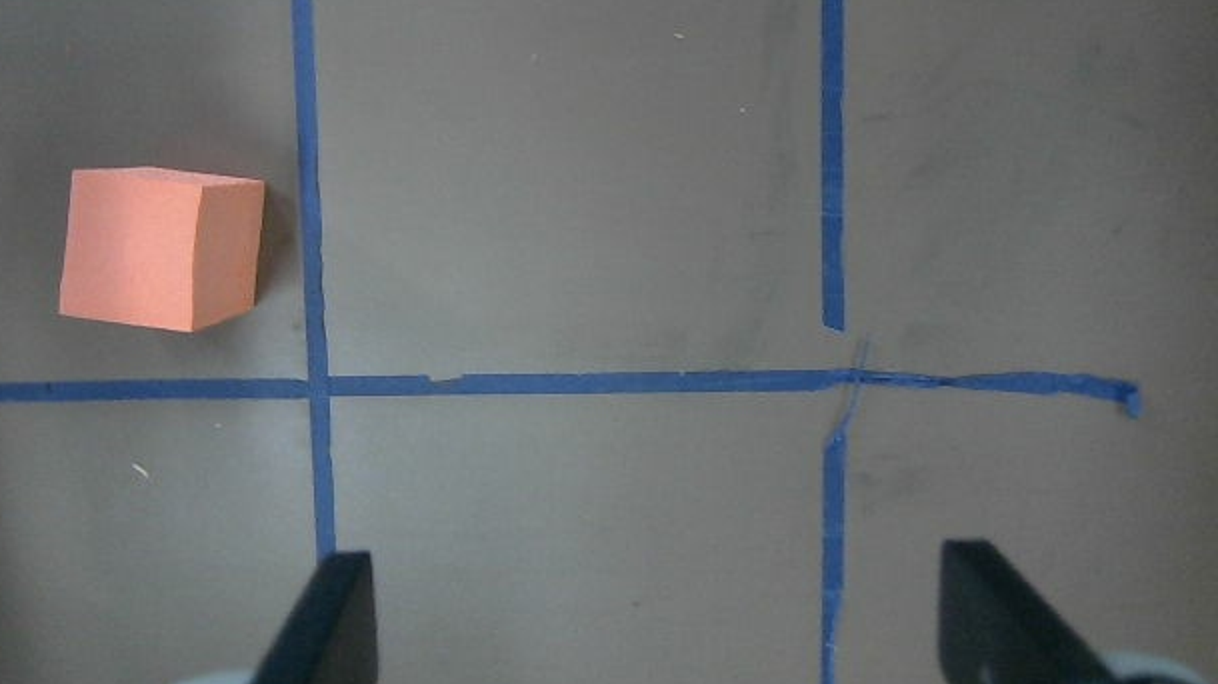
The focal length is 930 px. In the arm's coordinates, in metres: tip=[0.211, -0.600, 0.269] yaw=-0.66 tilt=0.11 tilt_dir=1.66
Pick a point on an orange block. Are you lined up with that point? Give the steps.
Orange block: pixel (163, 241)
Where the gripper would land: (659, 343)
Error right in the picture ≈ -0.202 m
Error up in the picture ≈ 0.055 m
Picture right, in the arm's axes = (cos(yaw), sin(yaw)) = (cos(-0.66), sin(-0.66)) = (0.790, -0.613)
Picture up, in the arm's axes = (-sin(yaw), cos(yaw)) = (0.613, 0.790)
Move = error right * picture right + error up * picture up = -0.202 * (0.790, -0.613) + 0.055 * (0.613, 0.790) = (-0.126, 0.167) m
Target = tip + move = (0.211, -0.600) + (-0.126, 0.167) = (0.085, -0.433) m
Distance to move = sqrt((-0.126)^2 + 0.167^2) = 0.209 m
Lined up (within 0.02 m)? 0.209 >= 0.02, so no
